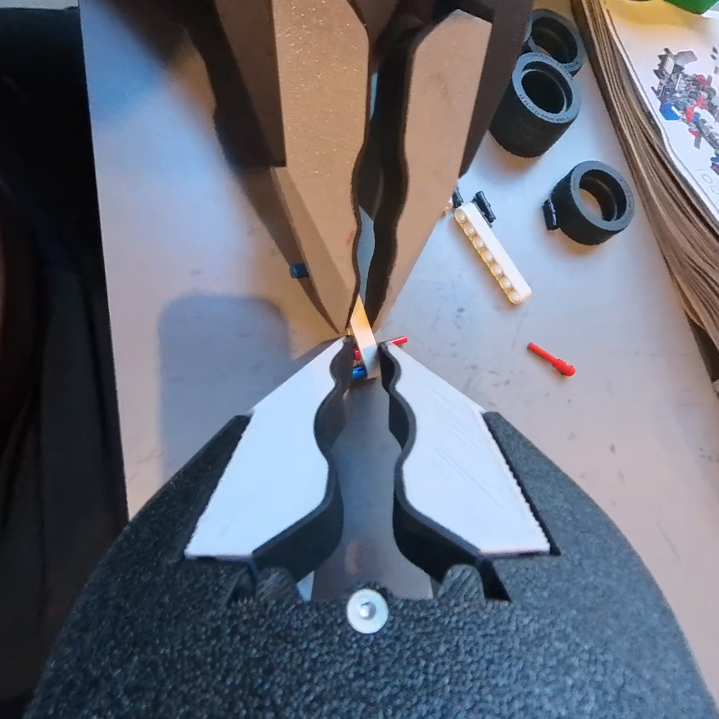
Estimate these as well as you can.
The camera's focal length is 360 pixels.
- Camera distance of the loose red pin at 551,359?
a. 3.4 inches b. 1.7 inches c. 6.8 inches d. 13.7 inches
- c.
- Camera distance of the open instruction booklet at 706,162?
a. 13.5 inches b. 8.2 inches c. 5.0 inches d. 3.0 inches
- b.
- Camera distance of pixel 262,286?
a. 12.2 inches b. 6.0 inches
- b.
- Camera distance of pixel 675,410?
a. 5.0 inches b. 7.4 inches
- b.
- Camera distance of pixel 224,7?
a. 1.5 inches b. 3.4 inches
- b.
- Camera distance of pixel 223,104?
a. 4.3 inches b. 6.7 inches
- b.
